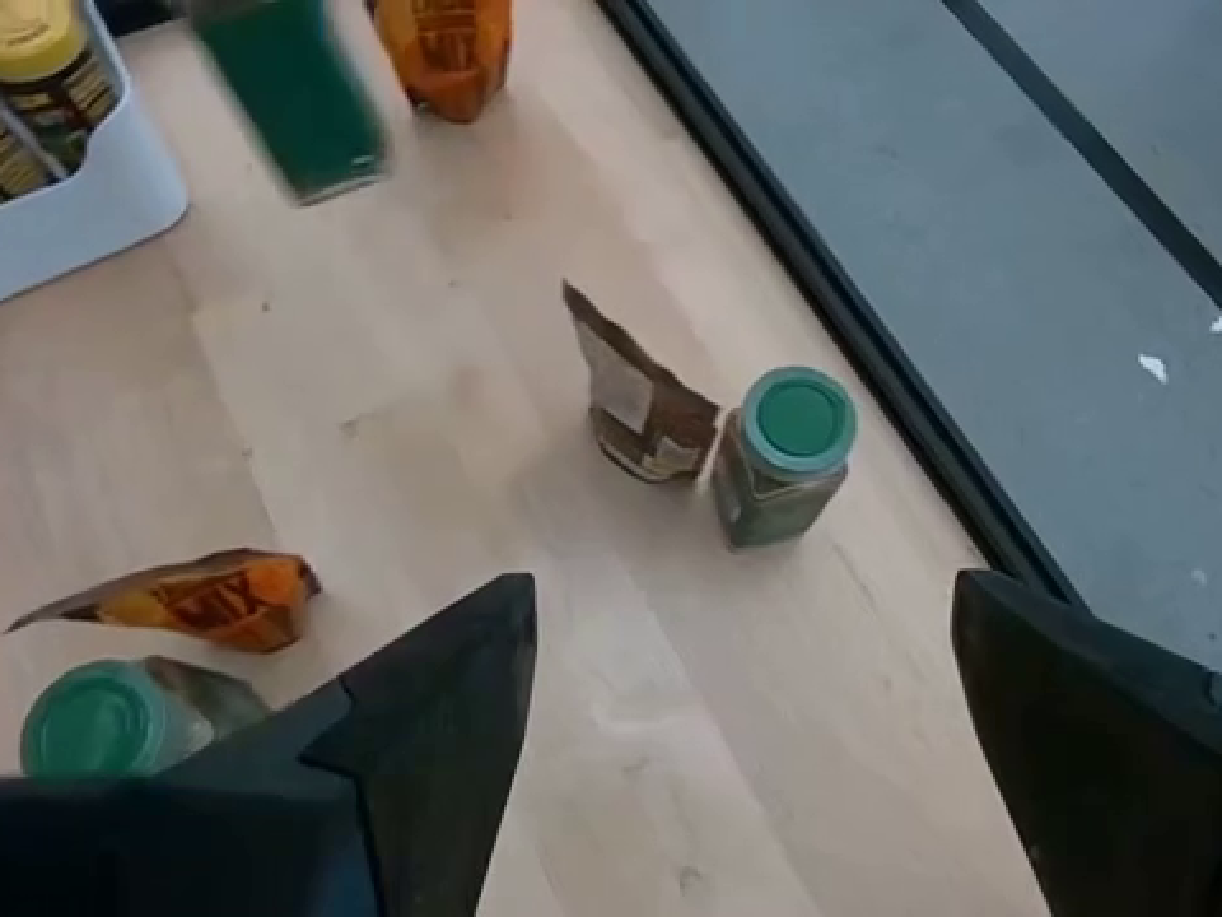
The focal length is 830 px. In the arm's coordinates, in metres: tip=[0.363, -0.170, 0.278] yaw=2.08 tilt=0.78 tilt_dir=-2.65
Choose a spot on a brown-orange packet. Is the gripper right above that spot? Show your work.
Brown-orange packet: pixel (645, 403)
Going straight down, the gripper lands at: (674, 763)
Gap right in the image ≈ -0.014 m
Gap up in the image ≈ 0.139 m
Image right, in the arm's axes = (cos(yaw), sin(yaw)) = (cos(2.08), sin(2.08)) = (-0.487, 0.873)
Image up, in the arm's axes = (-sin(yaw), cos(yaw)) = (-0.873, -0.487)
Move = gap right × image right + gap up × image up = -0.014 × (-0.487, 0.873) + 0.139 × (-0.873, -0.487) = (-0.115, -0.080) m
Goal = tip + move = (0.363, -0.170) + (-0.115, -0.080) = (0.248, -0.250) m
Length of the move = √((-0.115)² + (-0.080)²) = 0.140 m
Lined up (within 0.02 m)? 0.140 ≥ 0.02, so no
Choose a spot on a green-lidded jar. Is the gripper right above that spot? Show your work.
Green-lidded jar: pixel (787, 459)
Going straight down, the gripper lands at: (674, 763)
Gap right in the image ≈ 0.039 m
Gap up in the image ≈ 0.099 m
Image right, in the arm's axes = (cos(yaw), sin(yaw)) = (cos(2.08), sin(2.08)) = (-0.487, 0.873)
Image up, in the arm's axes = (-sin(yaw), cos(yaw)) = (-0.873, -0.487)
Move = gap right × image right + gap up × image up = 0.039 × (-0.487, 0.873) + 0.099 × (-0.873, -0.487) = (-0.105, -0.014) m
Goal = tip + move = (0.363, -0.170) + (-0.105, -0.014) = (0.258, -0.184) m
Length of the move = √((-0.105)² + (-0.014)²) = 0.106 m
Lined up (within 0.02 m)? 0.106 ≥ 0.02, so no
